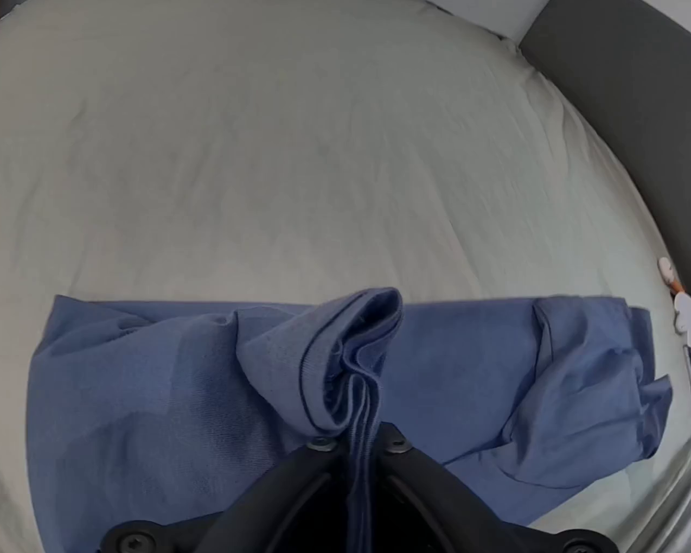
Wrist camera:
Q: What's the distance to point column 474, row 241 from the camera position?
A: Around 24.0 centimetres.
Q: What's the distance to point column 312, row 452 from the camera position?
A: Around 8.2 centimetres.
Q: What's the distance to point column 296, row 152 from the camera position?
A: Around 22.7 centimetres.
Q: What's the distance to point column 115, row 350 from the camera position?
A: Around 11.8 centimetres.
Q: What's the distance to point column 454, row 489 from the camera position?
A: Around 6.0 centimetres.
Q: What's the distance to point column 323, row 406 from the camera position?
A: Around 9.4 centimetres.
